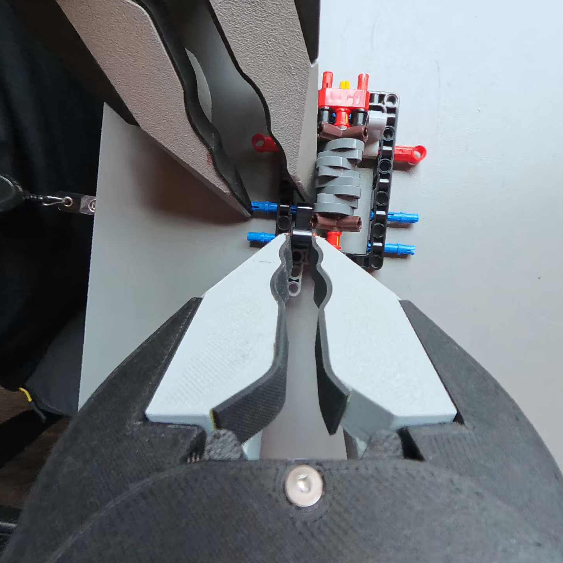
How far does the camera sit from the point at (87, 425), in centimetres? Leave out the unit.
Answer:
6.6
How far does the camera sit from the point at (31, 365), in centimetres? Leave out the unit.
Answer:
30.8
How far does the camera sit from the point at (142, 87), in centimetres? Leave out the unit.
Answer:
11.5
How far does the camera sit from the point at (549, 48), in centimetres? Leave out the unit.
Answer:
14.5
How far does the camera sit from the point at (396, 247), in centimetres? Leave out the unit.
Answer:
15.6
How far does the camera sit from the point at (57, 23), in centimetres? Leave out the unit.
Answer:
10.2
